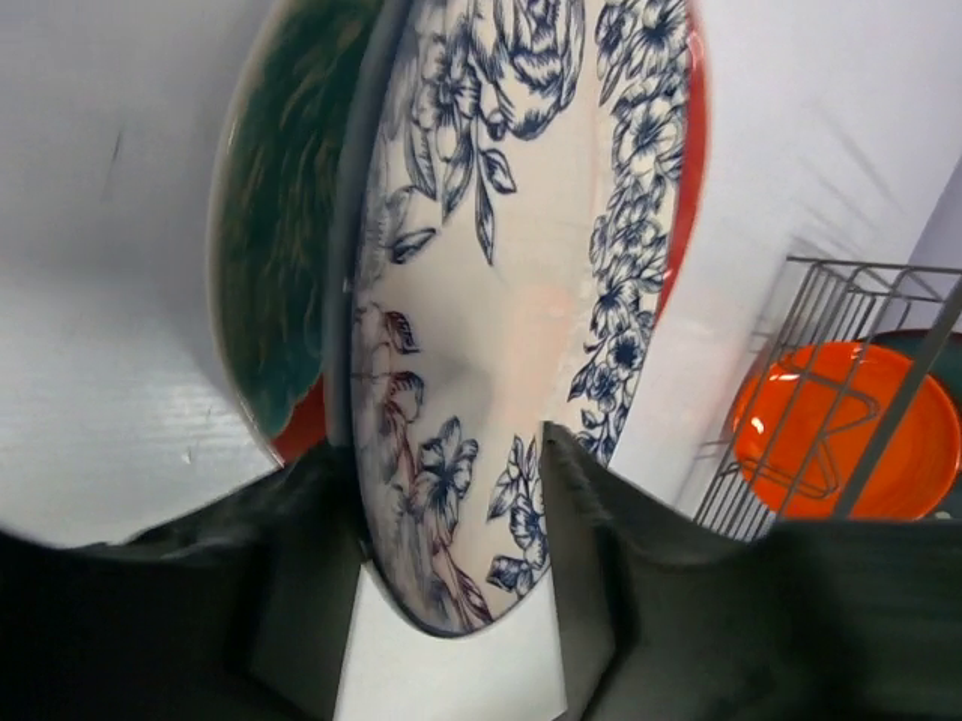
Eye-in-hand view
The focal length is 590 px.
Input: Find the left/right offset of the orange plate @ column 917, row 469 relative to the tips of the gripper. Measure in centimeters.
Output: 32.3 right
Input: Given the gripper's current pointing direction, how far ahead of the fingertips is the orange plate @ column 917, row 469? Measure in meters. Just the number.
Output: 0.133
